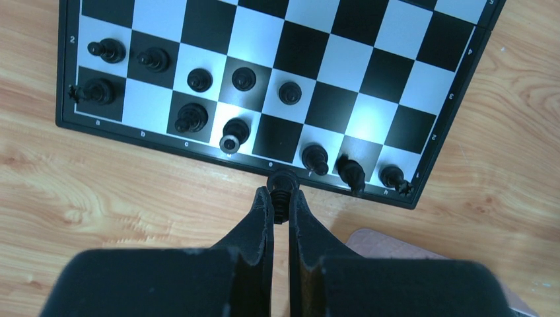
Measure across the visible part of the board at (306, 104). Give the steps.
Actual size ≈ 28.8 cm
Edge pixels: (57, 104), (459, 104)
Size in the image = 459 - 57 = 402 px
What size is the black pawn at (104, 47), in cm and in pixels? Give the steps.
Actual size ≈ 2.2 cm
Edge pixels: (92, 41), (124, 57)
Size in the image = √((124 - 92)² + (57 - 41)²) = 36 px
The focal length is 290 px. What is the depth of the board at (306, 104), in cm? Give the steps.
Distance = focal length · actual size / size in the image = 290 · 28.8 / 402 = 20.8 cm
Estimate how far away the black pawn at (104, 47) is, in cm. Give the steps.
Distance = focal length · actual size / size in the image = 290 · 2.2 / 36 = 17.7 cm
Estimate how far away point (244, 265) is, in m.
0.039
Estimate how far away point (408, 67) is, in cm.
19.9
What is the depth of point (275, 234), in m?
0.088
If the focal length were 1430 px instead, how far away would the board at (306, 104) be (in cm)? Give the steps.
Distance = focal length · actual size / size in the image = 1430 · 28.8 / 402 = 102.4 cm
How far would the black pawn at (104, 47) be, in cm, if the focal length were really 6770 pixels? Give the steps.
Distance = focal length · actual size / size in the image = 6770 · 2.2 / 36 = 413.7 cm
